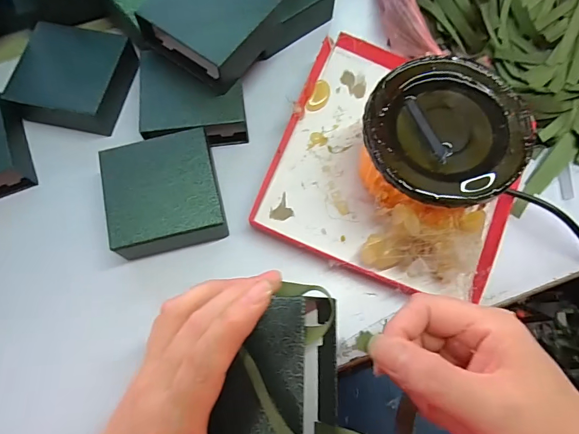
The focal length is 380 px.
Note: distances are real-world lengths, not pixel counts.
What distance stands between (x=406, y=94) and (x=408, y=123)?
0.02 metres

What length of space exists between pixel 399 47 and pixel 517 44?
12.0 cm

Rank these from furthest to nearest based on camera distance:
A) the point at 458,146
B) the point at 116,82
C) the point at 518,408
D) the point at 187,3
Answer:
the point at 116,82 > the point at 187,3 > the point at 458,146 > the point at 518,408

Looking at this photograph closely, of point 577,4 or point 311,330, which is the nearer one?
point 311,330

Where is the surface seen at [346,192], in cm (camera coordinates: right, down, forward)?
(5.0, -2.2, 34.3)

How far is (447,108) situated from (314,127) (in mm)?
114

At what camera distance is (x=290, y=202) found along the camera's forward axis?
33.7cm

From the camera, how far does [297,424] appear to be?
17.9 centimetres

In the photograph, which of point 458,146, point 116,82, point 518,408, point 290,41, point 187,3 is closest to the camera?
point 518,408

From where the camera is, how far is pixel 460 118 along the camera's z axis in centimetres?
28.7

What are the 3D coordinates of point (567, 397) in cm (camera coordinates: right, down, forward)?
(13.6, 8.9, 19.3)

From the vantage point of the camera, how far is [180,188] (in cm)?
30.8

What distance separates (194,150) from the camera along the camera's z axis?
31.8cm

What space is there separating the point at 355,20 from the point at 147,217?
0.32 meters

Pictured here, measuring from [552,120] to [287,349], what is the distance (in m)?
0.33

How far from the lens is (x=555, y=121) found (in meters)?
0.36

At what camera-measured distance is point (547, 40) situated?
0.38 metres

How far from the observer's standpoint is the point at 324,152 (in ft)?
1.15

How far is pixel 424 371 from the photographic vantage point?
18.4 cm

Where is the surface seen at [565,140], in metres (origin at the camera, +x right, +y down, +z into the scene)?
(0.245, -0.069, 0.354)

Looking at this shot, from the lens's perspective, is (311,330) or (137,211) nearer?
(311,330)

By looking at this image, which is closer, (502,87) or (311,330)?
(311,330)

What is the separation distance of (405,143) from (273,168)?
113 millimetres
